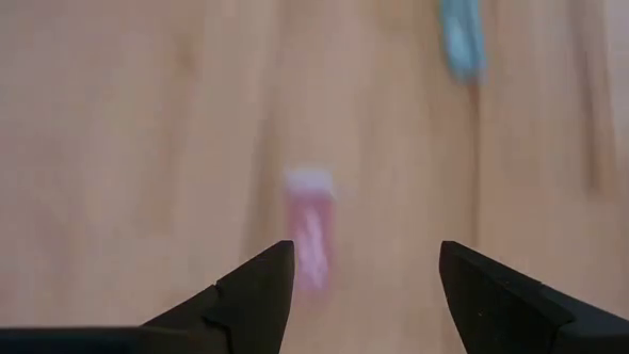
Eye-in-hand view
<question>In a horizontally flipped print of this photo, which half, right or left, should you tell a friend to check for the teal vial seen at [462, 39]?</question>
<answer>Left</answer>
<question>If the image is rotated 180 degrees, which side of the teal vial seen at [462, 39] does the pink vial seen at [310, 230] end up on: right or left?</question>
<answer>Right</answer>
